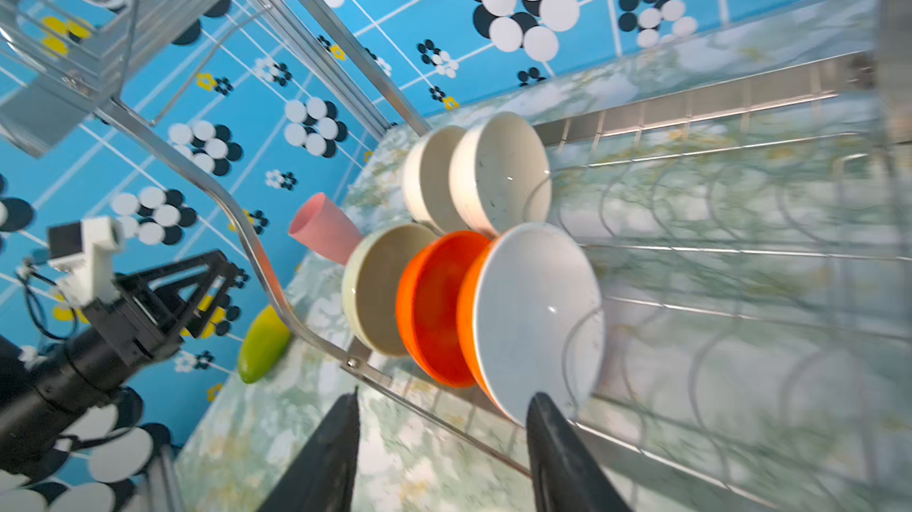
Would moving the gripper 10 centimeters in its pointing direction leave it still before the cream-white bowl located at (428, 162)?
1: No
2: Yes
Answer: 2
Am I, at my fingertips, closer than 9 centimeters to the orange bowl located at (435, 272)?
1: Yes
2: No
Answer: 2
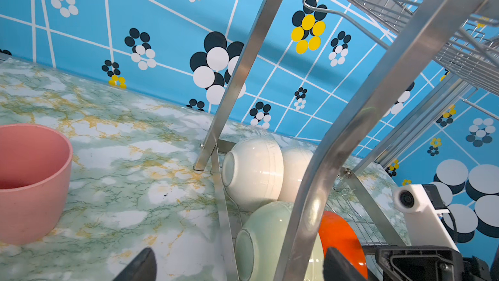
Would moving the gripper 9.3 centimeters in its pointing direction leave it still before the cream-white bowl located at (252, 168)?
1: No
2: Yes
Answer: 2
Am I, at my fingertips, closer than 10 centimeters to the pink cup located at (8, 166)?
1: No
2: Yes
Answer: 1
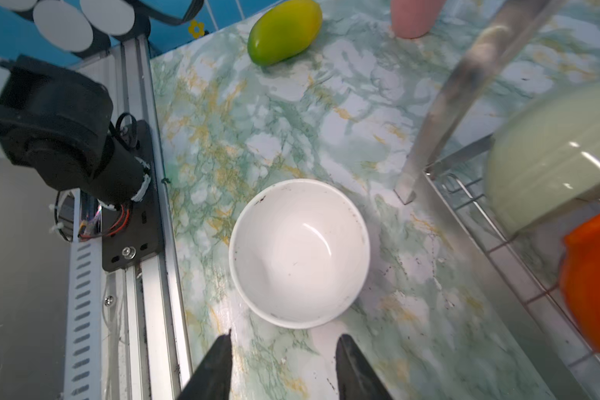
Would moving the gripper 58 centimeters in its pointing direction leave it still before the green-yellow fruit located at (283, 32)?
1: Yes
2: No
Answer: 2
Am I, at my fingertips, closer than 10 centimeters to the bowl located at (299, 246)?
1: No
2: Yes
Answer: 1
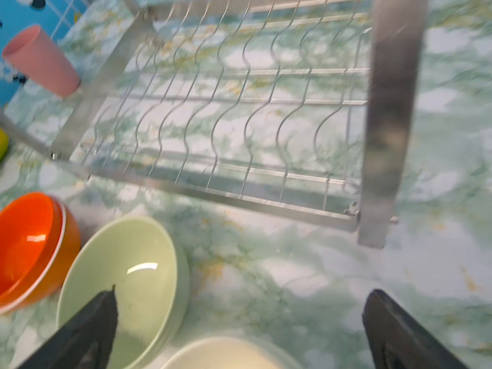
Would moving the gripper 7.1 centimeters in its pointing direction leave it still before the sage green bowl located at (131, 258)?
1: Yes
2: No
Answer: 1
